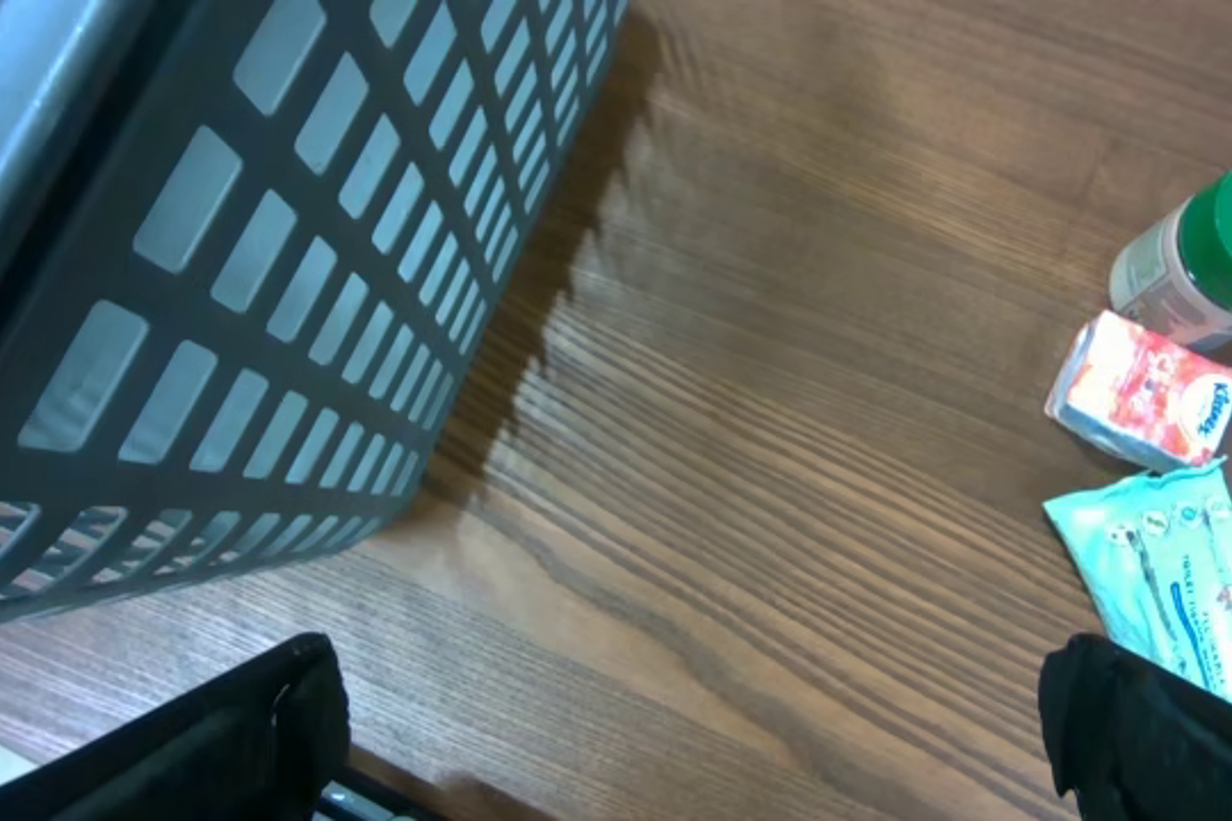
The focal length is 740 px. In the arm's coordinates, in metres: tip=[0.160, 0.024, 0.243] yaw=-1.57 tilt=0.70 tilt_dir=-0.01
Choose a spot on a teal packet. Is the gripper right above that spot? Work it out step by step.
Teal packet: pixel (1151, 527)
Spot straight below the gripper: (696, 616)
Gap right in the picture ~ 0.203 m
Gap up in the picture ~ 0.041 m
Picture right, in the arm's axes = (cos(yaw), sin(yaw)) = (cos(-1.57), sin(-1.57)) = (0.001, -1.000)
Picture up, in the arm's axes = (-sin(yaw), cos(yaw)) = (1.000, 0.001)
Move = gap right * picture right + gap up * picture up = 0.203 * (0.001, -1.000) + 0.041 * (1.000, 0.001) = (0.041, -0.203) m
Goal = tip + move = (0.160, 0.024) + (0.041, -0.203) = (0.201, -0.179) m
Length of the move = sqrt(0.041**2 + (-0.203)**2) = 0.207 m
Lined up (within 0.02 m)? 0.207 >= 0.02, so no
